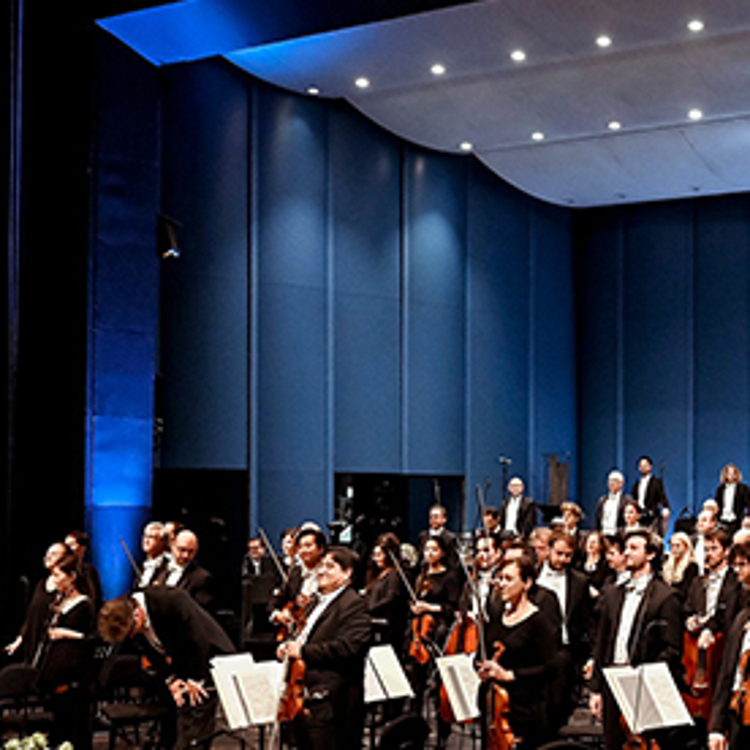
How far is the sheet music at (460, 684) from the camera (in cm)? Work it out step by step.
Edge pixels: (454, 654), (470, 723)
Physical size ~ 34.6 cm
Apparent size = sqrt((470 - 454)**2 + (723 - 654)**2) = 71 px
Focal length ~ 1370 px
Depth = focal length * physical size / apparent size = 1370 * 34.6 / 71 = 667.6 cm
